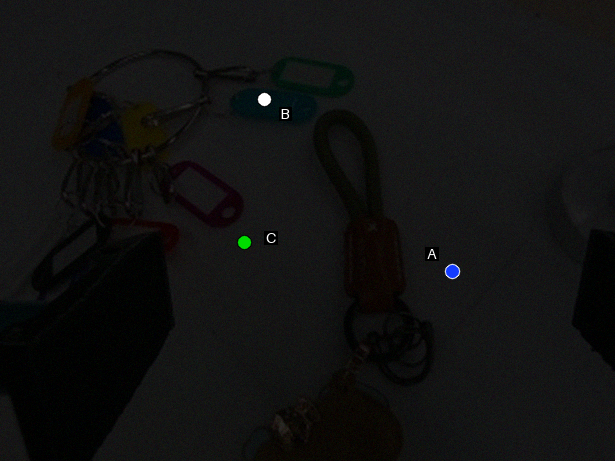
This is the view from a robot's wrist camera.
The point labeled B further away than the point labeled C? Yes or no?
Yes.
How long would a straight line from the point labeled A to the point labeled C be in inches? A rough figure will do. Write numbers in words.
Four inches.
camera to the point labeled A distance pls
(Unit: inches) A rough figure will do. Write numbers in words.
Seven inches.
